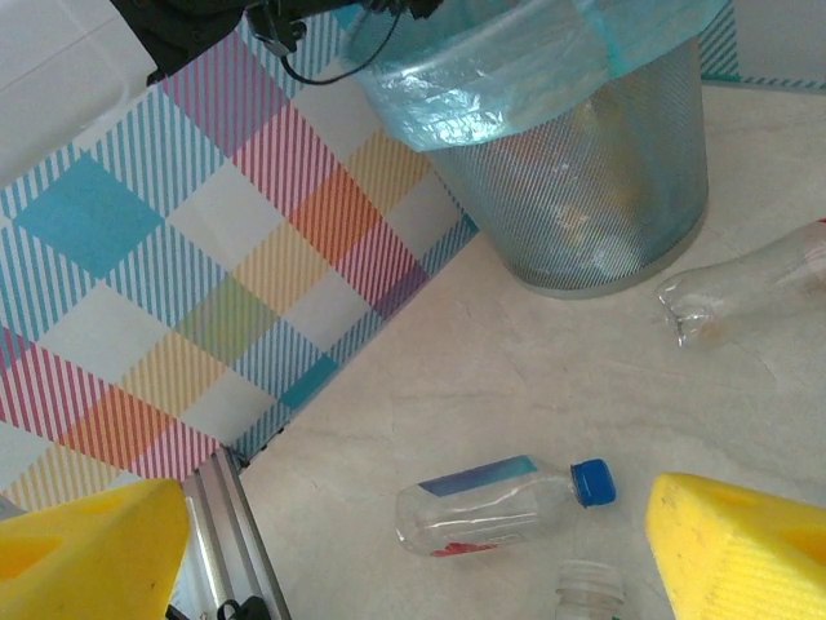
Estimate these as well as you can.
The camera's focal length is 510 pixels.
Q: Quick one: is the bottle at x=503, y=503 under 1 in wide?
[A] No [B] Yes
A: A
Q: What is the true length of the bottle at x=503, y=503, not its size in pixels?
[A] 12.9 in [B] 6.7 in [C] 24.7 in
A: B
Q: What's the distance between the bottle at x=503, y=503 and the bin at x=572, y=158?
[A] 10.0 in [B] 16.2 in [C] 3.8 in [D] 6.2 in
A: A
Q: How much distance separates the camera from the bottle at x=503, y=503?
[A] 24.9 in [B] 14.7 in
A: B
